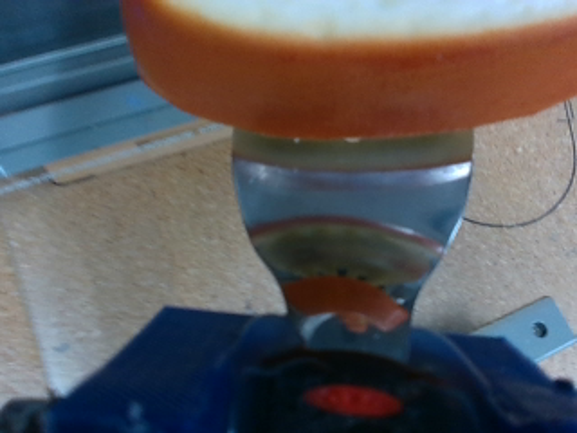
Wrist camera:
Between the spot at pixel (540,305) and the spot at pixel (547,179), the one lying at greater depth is the spot at pixel (547,179).
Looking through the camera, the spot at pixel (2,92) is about 212 millimetres away.
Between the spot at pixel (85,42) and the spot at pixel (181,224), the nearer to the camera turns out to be the spot at pixel (85,42).
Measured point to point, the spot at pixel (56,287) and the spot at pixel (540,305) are 225 millimetres apart.
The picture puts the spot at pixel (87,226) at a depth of 282 millimetres.
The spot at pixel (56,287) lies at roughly 270 millimetres from the camera.
